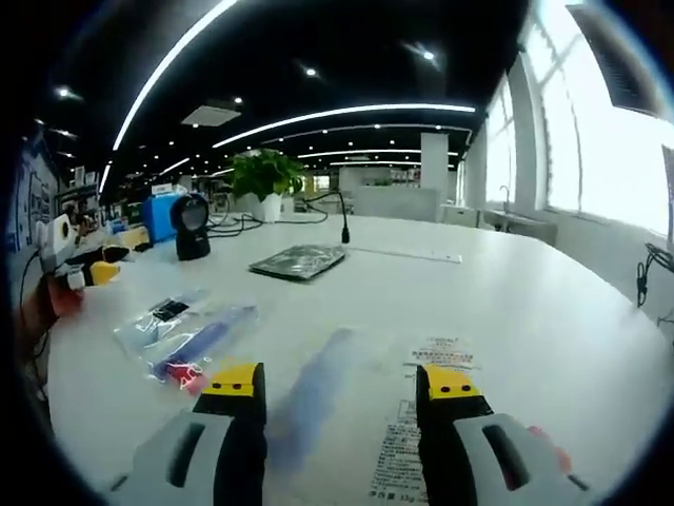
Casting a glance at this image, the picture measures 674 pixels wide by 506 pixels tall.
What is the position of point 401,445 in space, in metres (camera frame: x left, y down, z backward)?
(-0.028, 0.100, -0.088)

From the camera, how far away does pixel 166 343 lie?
0.473ft

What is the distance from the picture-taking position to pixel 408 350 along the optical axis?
0.170 m

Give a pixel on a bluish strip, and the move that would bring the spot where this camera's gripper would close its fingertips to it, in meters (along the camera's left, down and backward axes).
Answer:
[311,395], offset (0.036, 0.032, 0.004)

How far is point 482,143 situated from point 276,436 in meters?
4.871

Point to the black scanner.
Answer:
(192,224)

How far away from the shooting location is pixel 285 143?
5062 millimetres

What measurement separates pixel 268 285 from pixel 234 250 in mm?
234

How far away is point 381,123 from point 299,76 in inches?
94.20

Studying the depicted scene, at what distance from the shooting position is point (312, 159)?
5124 mm

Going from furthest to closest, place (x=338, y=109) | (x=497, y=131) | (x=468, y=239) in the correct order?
(x=338, y=109), (x=497, y=131), (x=468, y=239)

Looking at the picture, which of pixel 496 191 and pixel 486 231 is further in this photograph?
pixel 496 191

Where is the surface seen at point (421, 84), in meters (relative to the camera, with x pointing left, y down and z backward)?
(-1.124, -2.751, -2.555)

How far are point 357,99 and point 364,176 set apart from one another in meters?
2.031

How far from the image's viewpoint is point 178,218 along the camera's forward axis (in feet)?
1.162

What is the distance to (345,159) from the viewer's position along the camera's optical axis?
505.3cm

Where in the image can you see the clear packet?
(353, 395)

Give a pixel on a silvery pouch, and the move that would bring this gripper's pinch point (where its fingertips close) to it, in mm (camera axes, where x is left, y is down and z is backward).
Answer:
[301,261], offset (90, -54, -234)

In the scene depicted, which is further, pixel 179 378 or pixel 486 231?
pixel 486 231

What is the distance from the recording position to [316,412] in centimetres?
11.1

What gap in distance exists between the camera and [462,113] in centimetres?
331.1
